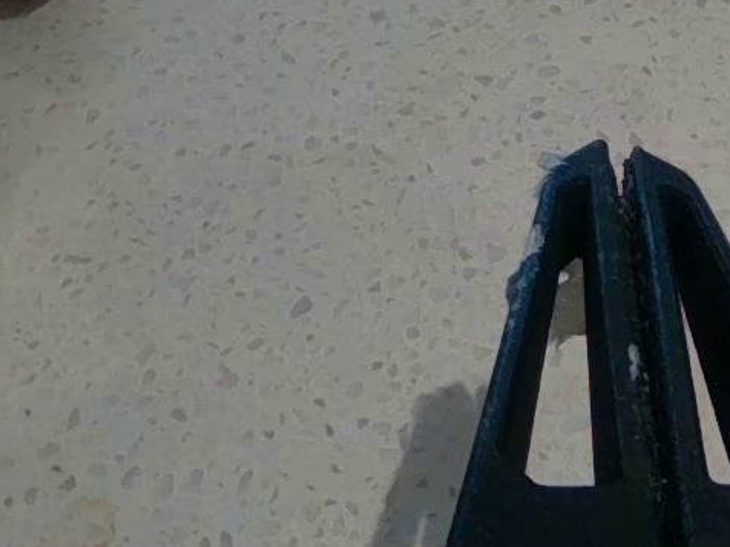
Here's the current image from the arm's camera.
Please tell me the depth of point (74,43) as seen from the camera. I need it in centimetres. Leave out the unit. 28.1
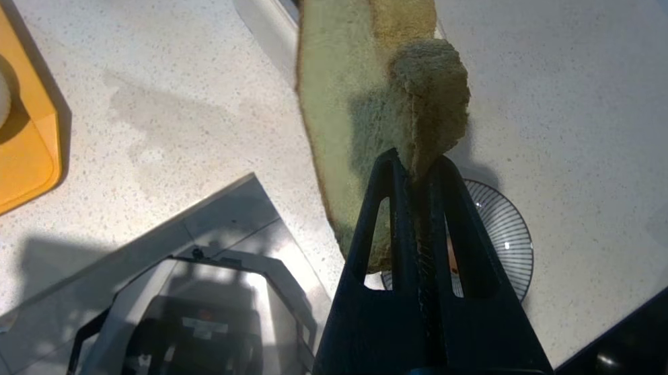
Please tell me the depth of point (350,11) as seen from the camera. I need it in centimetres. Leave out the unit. 13.5
